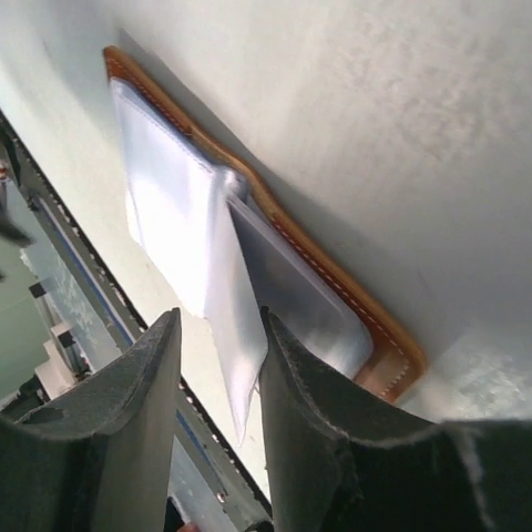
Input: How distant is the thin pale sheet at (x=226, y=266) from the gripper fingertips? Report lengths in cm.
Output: 2.1 centimetres
